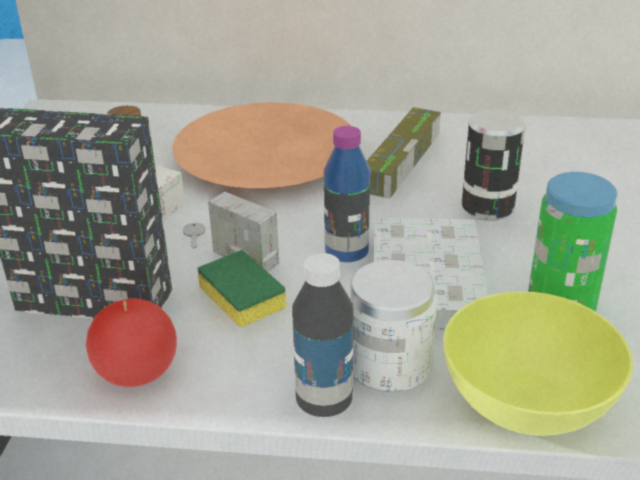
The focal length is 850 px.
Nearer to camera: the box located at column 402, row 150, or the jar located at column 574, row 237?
the jar
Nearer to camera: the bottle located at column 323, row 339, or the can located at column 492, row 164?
the bottle
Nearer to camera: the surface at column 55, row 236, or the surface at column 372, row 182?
the surface at column 55, row 236
